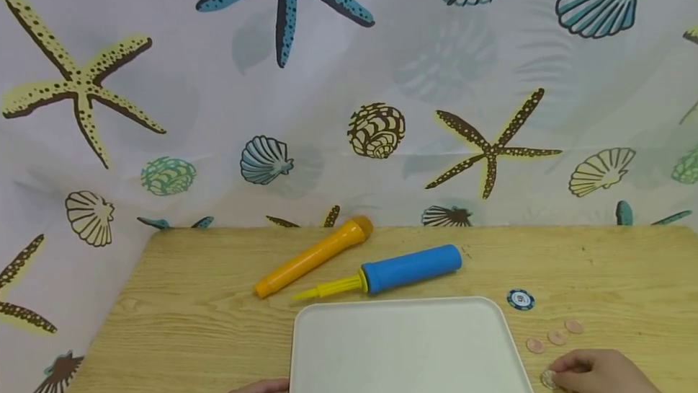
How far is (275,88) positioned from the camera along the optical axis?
0.52m

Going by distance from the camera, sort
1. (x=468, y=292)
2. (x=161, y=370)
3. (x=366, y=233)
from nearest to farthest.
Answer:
1. (x=161, y=370)
2. (x=468, y=292)
3. (x=366, y=233)

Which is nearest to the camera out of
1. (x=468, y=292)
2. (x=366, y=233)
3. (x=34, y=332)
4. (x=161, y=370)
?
(x=34, y=332)

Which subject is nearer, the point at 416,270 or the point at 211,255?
the point at 416,270

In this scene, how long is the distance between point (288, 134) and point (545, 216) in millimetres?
483

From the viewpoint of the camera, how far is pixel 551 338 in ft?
1.75

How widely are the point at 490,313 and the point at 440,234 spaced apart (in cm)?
19.1

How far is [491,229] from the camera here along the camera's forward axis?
70.6cm

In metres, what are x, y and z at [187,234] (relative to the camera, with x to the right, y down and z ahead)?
(-0.308, 0.081, 0.727)

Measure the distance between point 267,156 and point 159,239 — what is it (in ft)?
1.05

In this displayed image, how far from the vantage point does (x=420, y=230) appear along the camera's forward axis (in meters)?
0.70

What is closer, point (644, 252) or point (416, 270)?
point (416, 270)

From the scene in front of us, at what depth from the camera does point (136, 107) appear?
0.53 metres

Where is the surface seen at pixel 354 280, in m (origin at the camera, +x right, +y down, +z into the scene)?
(0.009, 0.143, 0.583)

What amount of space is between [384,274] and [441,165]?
207 millimetres

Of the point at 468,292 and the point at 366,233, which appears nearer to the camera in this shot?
the point at 468,292

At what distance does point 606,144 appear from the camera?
1.893 ft

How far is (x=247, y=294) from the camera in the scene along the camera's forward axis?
61.4 centimetres

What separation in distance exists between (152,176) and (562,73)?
0.60 meters

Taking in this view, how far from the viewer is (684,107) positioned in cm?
52.4

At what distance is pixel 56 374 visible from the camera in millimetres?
489

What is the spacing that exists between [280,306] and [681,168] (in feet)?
2.21

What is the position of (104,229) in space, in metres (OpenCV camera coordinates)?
(-0.383, 0.059, 0.600)
